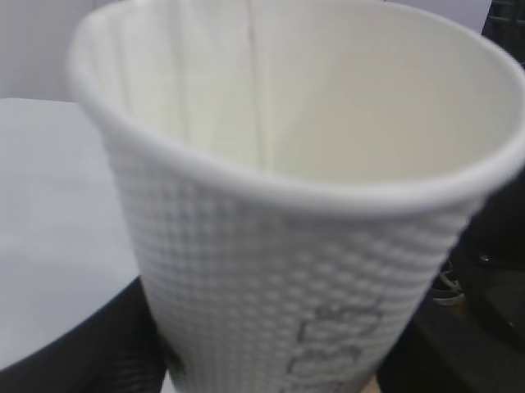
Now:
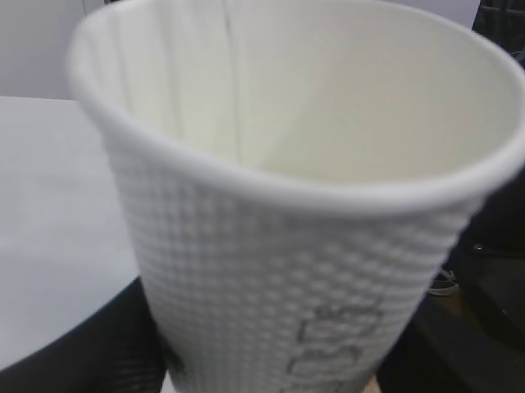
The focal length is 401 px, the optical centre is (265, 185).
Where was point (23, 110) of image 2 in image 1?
[28, 111]
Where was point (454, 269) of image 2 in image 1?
[459, 279]
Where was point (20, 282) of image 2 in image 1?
[22, 284]
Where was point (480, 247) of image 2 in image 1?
[487, 259]
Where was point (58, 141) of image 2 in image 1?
[63, 143]
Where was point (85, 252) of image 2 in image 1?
[88, 255]
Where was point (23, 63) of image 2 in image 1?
[29, 64]
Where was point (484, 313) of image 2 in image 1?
[490, 324]
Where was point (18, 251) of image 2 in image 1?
[20, 253]
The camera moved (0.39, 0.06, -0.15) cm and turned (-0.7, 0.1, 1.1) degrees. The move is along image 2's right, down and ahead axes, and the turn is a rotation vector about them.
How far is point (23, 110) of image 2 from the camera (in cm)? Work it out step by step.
In image 1: (28, 111)
Lens distortion: small
Corrected for the turn = (28, 111) rotated by (0.7, -0.1, -1.1) degrees = (25, 110)
Shift in x = 25 - 23 = 2 px, too small to triangulate
Depth by eye ≈ 50.6 cm
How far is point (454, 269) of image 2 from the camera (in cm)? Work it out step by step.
In image 1: (459, 279)
Lens distortion: small
Corrected for the turn = (459, 279) rotated by (0.7, -0.1, -1.1) degrees = (459, 270)
Shift in x = 459 - 454 = 5 px, too small to triangulate
Depth by eye ≈ 31.7 cm
